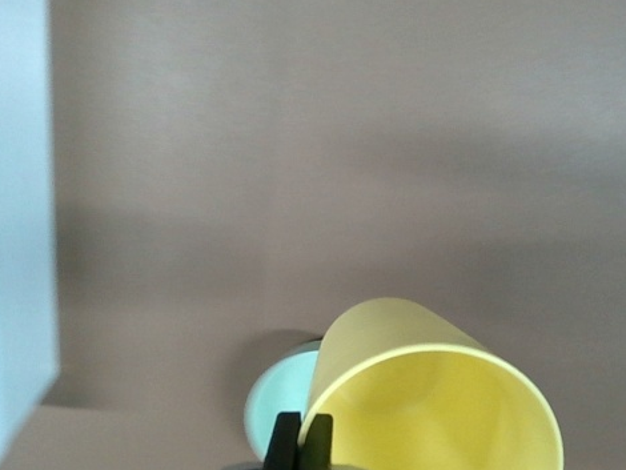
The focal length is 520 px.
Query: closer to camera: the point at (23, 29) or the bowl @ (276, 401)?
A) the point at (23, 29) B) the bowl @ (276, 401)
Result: A
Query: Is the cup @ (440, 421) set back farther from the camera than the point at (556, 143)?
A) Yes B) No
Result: B
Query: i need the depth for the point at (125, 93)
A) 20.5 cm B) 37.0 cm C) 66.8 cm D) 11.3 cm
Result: B
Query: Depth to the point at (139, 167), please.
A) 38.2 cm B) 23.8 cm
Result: A
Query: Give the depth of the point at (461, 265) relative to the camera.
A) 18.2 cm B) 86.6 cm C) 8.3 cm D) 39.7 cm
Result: D
